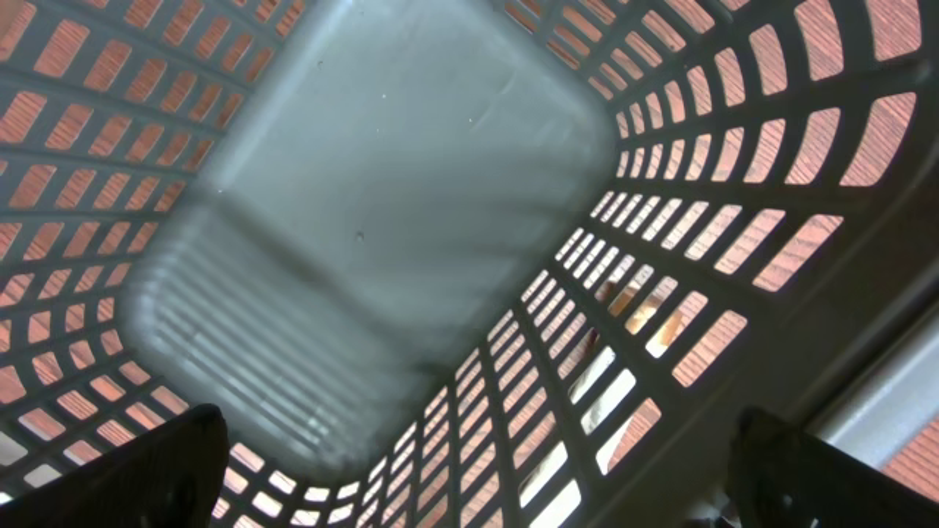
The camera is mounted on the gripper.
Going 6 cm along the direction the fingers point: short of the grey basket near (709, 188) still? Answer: yes
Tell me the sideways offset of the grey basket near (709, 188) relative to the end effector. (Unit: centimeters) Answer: It comes to 10.4 cm to the right.
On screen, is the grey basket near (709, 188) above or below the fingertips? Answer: In the picture, the grey basket near (709, 188) is above the fingertips.
